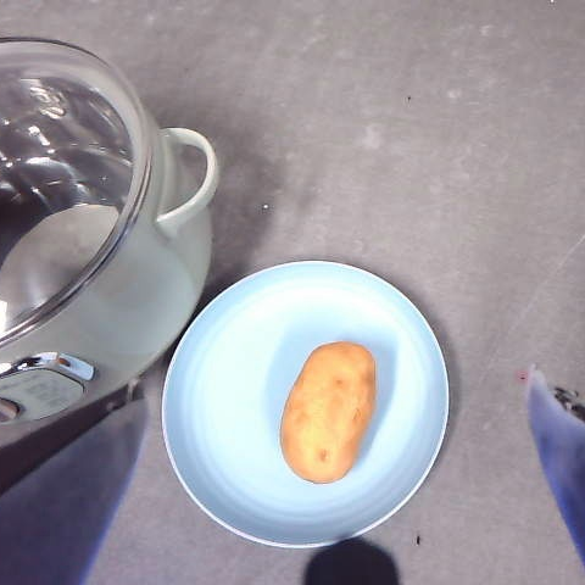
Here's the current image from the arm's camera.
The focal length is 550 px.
- Is my end effector aligned on the potato inside 2 inches?
= No
- How far apart sideways are the gripper tips and the plate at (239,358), and in what direction (inches)? Leave out the unit. Use signs: + is left.
= +3.1
- Should the TCP slide left or right to align with the lid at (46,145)?
= left
- After going 20 inches forward, am I still short of the plate?
= No
